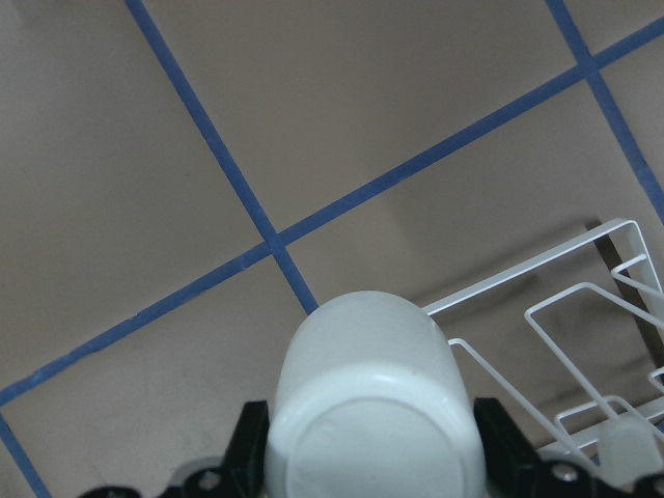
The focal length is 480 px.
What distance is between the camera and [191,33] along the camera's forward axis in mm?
318

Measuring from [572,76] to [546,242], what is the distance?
0.11 m

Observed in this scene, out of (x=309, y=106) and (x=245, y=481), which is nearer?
(x=245, y=481)

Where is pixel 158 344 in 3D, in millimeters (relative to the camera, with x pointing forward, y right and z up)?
(335, -122, -67)

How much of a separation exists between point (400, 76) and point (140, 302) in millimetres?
233

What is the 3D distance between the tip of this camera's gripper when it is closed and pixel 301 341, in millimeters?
35

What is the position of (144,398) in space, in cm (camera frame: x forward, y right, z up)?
(33.9, -13.3, -10.5)

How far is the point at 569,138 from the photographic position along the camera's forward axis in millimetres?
315

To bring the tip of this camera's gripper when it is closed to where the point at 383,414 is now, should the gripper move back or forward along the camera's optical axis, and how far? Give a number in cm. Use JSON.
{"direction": "back", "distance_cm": 3.4}

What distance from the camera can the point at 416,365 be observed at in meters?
0.13

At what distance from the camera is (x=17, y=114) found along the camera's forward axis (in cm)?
32.6

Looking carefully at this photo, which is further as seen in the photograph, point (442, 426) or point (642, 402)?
point (642, 402)

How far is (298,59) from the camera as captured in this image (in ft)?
1.04

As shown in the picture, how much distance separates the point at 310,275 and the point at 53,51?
22.9 cm

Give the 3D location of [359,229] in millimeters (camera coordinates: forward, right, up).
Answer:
(324, 17, 13)

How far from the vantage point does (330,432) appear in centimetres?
12.7

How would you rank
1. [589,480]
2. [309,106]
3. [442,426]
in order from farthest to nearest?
[309,106] > [442,426] > [589,480]

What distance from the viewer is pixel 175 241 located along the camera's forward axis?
12.96 inches

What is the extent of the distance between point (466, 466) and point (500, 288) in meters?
0.21

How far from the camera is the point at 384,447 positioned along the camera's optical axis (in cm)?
12.6

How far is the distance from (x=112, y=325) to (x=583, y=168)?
0.34 meters

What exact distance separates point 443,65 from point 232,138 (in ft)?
0.48

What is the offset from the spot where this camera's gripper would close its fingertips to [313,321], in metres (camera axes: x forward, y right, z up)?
(0.013, -0.019, 0.032)

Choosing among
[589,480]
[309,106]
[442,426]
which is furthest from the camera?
[309,106]

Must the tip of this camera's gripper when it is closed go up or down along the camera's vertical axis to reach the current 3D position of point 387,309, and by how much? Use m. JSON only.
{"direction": "up", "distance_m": 0.036}

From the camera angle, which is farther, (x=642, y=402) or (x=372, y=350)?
(x=642, y=402)

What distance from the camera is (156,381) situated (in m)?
0.34
